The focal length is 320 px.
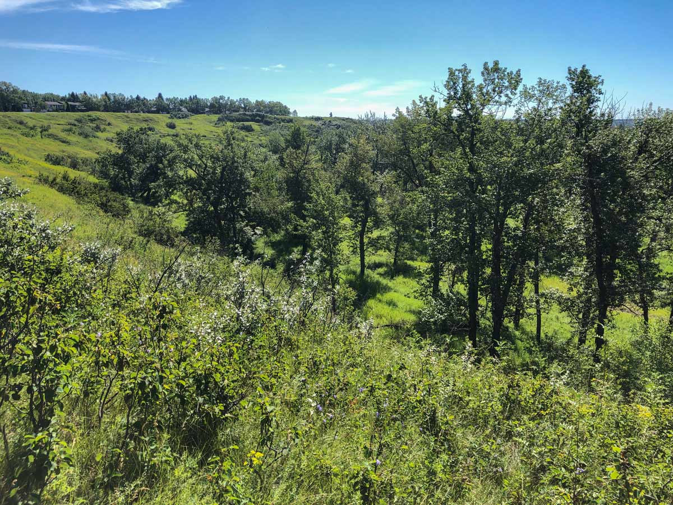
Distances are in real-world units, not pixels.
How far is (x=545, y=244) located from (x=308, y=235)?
1691cm

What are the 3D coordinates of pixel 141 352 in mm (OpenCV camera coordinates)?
(-2123, 1081, 3451)

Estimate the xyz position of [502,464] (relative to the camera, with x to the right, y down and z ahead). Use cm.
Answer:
(221, 282, 421)

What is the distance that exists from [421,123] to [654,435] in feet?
50.5

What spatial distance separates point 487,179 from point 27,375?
14.6 meters

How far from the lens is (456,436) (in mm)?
4555

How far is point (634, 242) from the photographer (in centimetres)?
1260

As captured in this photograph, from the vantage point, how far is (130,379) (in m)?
3.07

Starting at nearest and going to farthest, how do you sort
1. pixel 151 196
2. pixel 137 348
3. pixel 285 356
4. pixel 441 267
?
pixel 137 348 → pixel 285 356 → pixel 441 267 → pixel 151 196

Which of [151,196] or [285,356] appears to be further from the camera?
[151,196]

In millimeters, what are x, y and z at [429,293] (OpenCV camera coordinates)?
(5115, 2258, 17406)

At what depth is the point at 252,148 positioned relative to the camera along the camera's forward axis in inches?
1179

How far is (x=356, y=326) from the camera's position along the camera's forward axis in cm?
916

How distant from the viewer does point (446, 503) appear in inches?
138

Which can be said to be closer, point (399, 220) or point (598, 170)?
point (598, 170)

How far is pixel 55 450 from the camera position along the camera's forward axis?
2.19 m

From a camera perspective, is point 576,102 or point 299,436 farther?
point 576,102

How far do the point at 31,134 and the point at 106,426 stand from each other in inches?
3923

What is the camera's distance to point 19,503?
2111mm

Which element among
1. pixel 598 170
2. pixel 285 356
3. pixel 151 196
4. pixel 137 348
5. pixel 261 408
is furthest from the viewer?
pixel 151 196

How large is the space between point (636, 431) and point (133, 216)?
109ft

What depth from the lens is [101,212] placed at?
26156mm

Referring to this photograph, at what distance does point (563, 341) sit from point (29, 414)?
16806 mm
